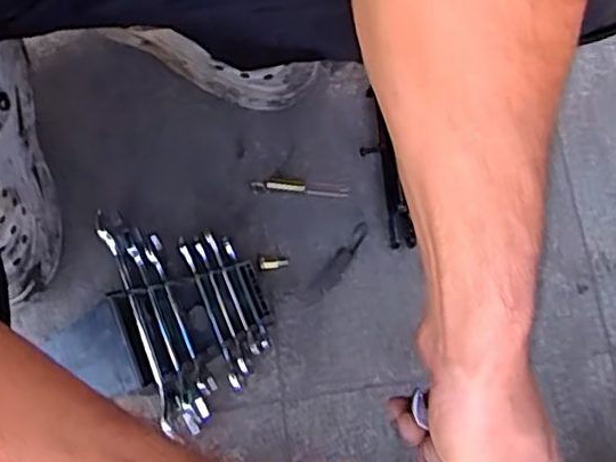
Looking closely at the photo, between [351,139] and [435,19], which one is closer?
[435,19]

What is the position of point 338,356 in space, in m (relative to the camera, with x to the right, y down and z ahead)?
(0.028, 0.115, 0.646)

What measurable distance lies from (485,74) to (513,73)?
11 mm

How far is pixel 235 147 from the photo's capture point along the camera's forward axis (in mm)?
711

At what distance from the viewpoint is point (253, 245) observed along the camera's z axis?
2.201 ft

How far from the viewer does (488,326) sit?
33.6 cm

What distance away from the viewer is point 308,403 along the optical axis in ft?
2.084

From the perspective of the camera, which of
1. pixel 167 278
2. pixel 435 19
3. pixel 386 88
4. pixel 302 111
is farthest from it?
pixel 302 111

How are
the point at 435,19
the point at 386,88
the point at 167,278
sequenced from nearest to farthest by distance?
the point at 435,19
the point at 386,88
the point at 167,278

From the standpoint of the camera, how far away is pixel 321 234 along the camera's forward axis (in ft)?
2.207

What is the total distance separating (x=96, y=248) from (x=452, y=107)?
1.509ft

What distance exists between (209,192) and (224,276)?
0.326ft

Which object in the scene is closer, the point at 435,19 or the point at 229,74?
the point at 435,19

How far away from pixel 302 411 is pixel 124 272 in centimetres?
20.3

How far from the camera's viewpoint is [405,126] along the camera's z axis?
1.050 feet

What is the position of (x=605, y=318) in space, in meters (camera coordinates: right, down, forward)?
(0.275, 0.081, 0.654)

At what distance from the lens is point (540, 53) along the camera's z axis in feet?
0.939

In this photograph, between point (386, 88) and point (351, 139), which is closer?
point (386, 88)

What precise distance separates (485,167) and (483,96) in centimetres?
3.3

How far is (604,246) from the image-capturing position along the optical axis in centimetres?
67.1

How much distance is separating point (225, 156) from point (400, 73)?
42.1cm

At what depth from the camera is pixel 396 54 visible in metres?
0.305

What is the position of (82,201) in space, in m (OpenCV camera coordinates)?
(-0.217, -0.029, 0.680)
